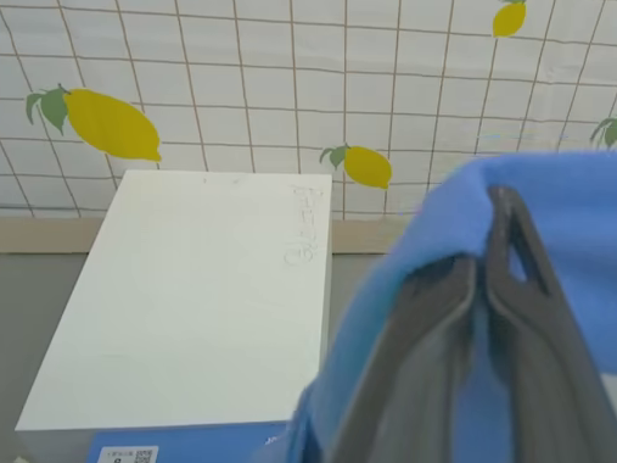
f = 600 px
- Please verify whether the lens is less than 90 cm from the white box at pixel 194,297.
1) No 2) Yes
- 2)
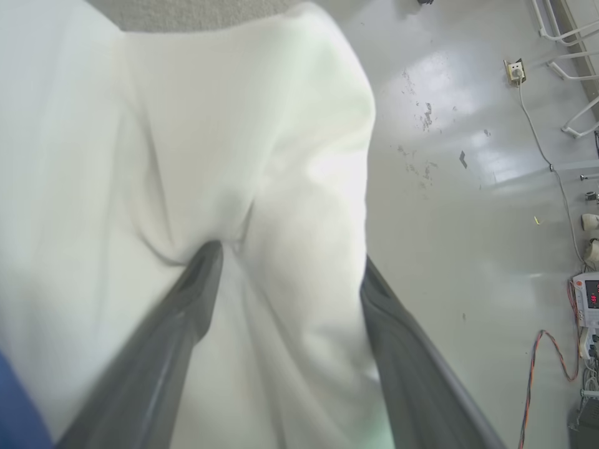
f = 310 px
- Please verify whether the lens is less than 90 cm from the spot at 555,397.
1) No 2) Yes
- 1)
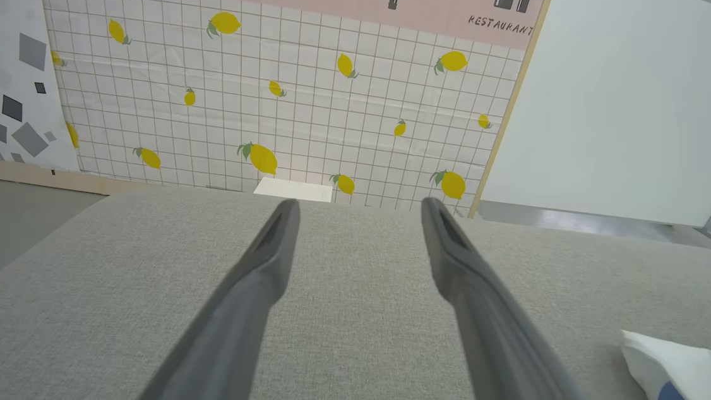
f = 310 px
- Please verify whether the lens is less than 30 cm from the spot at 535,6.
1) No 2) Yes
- 1)
